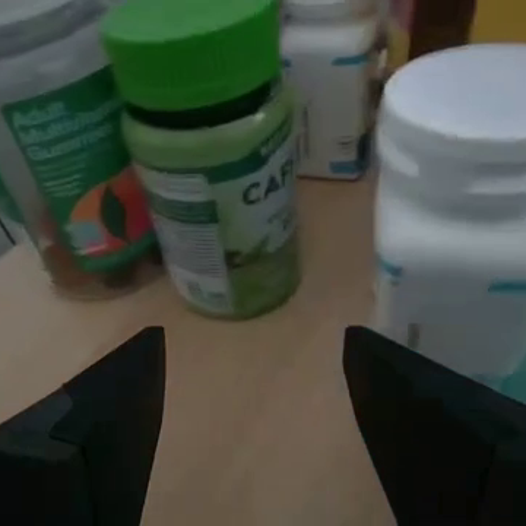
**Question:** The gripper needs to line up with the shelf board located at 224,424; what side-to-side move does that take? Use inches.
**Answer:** left: 0.3

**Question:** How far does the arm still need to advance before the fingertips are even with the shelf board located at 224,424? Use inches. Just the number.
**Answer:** 0.8

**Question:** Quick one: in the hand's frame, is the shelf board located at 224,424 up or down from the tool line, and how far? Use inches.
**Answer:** down: 1.4

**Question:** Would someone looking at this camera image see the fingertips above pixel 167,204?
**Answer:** no

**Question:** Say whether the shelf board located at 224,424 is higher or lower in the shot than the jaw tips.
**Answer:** lower

